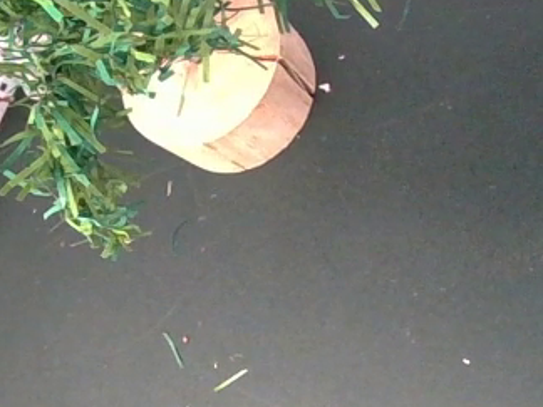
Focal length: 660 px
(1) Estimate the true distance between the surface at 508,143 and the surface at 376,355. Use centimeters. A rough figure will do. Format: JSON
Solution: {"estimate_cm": 12}
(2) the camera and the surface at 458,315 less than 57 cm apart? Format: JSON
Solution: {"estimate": true}
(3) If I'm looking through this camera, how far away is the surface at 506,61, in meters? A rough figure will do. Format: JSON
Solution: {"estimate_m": 0.33}
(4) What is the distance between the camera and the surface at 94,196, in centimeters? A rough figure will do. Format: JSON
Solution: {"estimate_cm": 19}
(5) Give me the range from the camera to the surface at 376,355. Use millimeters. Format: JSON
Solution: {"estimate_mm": 324}
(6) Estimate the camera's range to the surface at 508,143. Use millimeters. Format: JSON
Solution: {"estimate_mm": 323}
